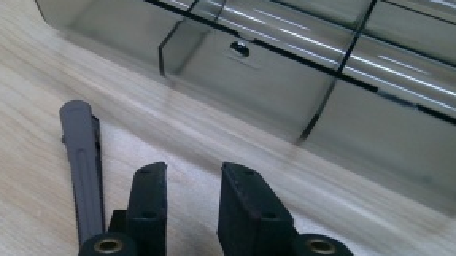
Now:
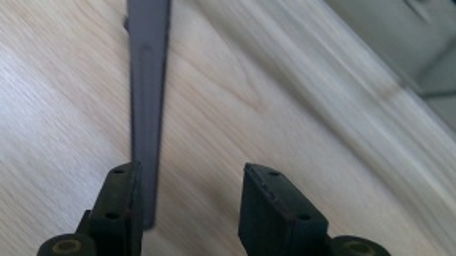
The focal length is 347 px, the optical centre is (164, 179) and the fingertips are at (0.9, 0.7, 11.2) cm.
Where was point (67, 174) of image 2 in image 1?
out of view
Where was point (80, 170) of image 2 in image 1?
out of view
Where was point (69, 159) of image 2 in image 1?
out of view
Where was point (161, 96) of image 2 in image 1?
[100, 187]
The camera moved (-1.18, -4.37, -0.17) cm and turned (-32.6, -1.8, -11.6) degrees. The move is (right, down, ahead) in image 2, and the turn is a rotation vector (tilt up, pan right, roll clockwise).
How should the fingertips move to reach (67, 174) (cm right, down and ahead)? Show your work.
Same point in image 1: out of view, so can't triangulate
Depth by eye ≈ 11.9 cm
Right of the camera = (x - centre x) × depth / focal length = (67 - 164) × 11.9 / 347 = -3.3 cm
Down from the camera = (y - centre y) × depth / focal length = (174 - 179) × 11.9 / 347 = -0.2 cm
Offset = (right, down, depth) - fingertips = (-3.3, -0.2, 11.9) - (0.9, 0.7, 11.2) = (-4.2, -0.9, 0.7) cm
Between the fingers? maybe
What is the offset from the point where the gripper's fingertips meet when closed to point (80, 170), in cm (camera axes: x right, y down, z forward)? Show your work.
Same point in image 1: out of view, so can't triangulate
Depth by eye ≈ 11.9 cm
Right of the camera = (x - centre x) × depth / focal length = (80 - 164) × 11.9 / 347 = -2.9 cm
Down from the camera = (y - centre y) × depth / focal length = (170 - 179) × 11.9 / 347 = -0.3 cm
Offset = (right, down, depth) - fingertips = (-2.9, -0.3, 11.9) - (0.9, 0.7, 11.2) = (-3.8, -1.0, 0.7) cm
Between the fingers? maybe
